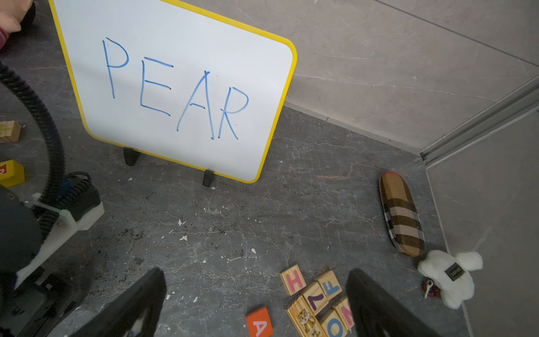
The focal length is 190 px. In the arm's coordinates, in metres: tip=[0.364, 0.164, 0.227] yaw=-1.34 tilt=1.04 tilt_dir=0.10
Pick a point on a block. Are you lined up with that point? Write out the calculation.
Block: at (259, 325)
Where the gripper would land if lowered vertically: (228, 289)
Gap right in the picture: about 0.044 m
Gap up in the picture: about -0.038 m
Picture right, in the arm's axes = (cos(yaw), sin(yaw)) = (cos(-1.34), sin(-1.34)) = (0.229, -0.973)
Picture up, in the arm's axes = (-sin(yaw), cos(yaw)) = (0.973, 0.229)
Move = gap right * picture right + gap up * picture up = 0.044 * (0.229, -0.973) + (-0.038) * (0.973, 0.229) = (-0.027, -0.052) m
New position = tip + move = (0.364, 0.164) + (-0.027, -0.052) = (0.337, 0.112) m
Distance to move = sqrt((-0.027)^2 + (-0.052)^2) = 0.059 m
Lined up (within 0.02 m)? 0.059 >= 0.02, so no
